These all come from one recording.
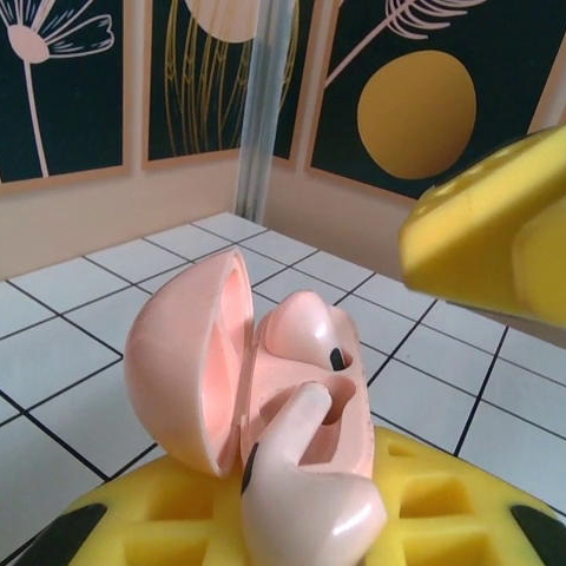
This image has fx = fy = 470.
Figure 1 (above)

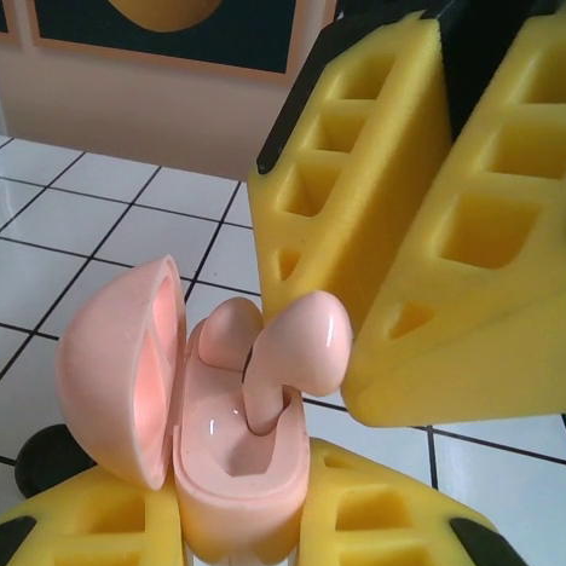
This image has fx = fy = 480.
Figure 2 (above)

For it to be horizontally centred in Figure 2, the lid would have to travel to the right.
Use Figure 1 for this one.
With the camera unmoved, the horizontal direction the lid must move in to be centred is right.
